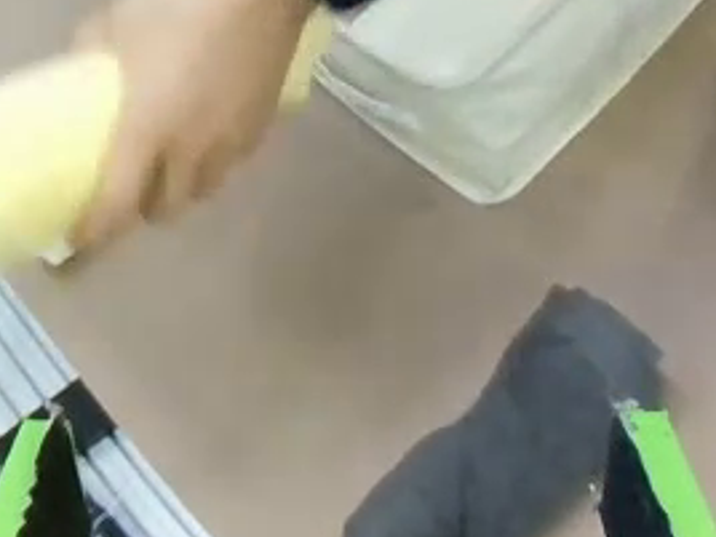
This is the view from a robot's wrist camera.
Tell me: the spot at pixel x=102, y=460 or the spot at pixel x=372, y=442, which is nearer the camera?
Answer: Of the spot at pixel x=102, y=460 and the spot at pixel x=372, y=442, the camera is closer to the spot at pixel x=372, y=442.
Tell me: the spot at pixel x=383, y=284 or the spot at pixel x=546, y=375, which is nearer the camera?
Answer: Of the spot at pixel x=383, y=284 and the spot at pixel x=546, y=375, the camera is closer to the spot at pixel x=546, y=375.
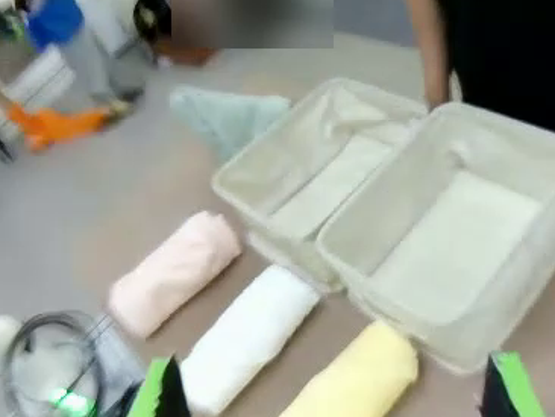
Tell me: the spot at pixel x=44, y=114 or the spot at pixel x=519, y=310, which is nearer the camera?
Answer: Of the spot at pixel x=44, y=114 and the spot at pixel x=519, y=310, the camera is closer to the spot at pixel x=519, y=310.
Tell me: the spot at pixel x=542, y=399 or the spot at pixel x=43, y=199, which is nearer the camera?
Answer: Of the spot at pixel x=542, y=399 and the spot at pixel x=43, y=199, the camera is closer to the spot at pixel x=542, y=399.
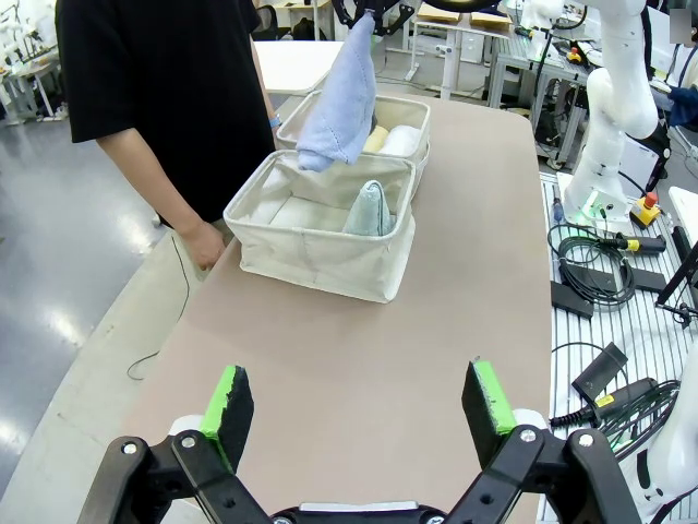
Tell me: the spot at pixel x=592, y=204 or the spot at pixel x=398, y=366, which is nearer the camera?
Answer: Of the spot at pixel x=592, y=204 and the spot at pixel x=398, y=366, the camera is closer to the spot at pixel x=398, y=366.
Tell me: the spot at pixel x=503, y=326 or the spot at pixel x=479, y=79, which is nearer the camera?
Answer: Of the spot at pixel x=503, y=326 and the spot at pixel x=479, y=79, the camera is closer to the spot at pixel x=503, y=326.
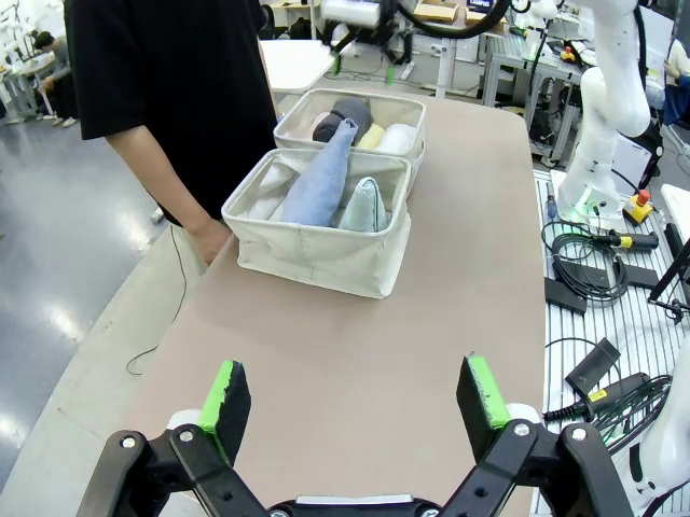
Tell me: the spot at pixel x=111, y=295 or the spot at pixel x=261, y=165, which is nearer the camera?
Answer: Of the spot at pixel x=111, y=295 and the spot at pixel x=261, y=165, the camera is closer to the spot at pixel x=261, y=165.
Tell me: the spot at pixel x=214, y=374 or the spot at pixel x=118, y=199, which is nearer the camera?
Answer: Of the spot at pixel x=214, y=374 and the spot at pixel x=118, y=199, the camera is closer to the spot at pixel x=214, y=374.
